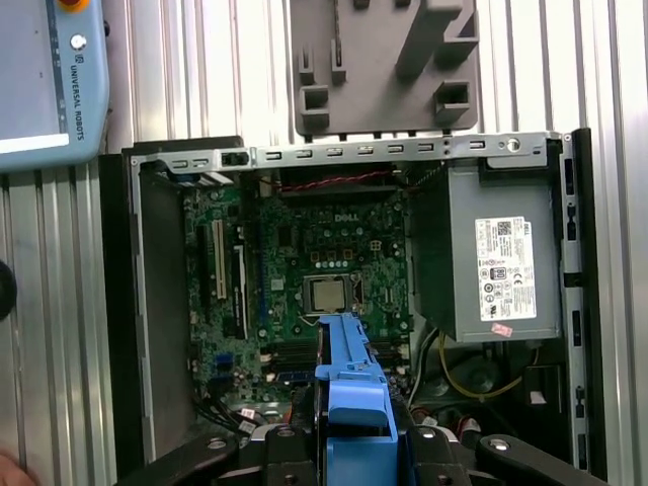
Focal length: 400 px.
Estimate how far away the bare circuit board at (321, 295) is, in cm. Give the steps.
Physical size ≈ 24.3 cm
Edge pixels: (189, 299), (407, 293)
Apparent size = sqrt((407 - 189)^2 + (299 - 293)^2) = 218 px
Distance = focal length * physical size / apparent size = 400 * 24.3 / 218 = 44.6 cm
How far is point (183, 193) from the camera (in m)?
0.445
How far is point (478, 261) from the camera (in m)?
0.302
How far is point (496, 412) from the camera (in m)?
0.421
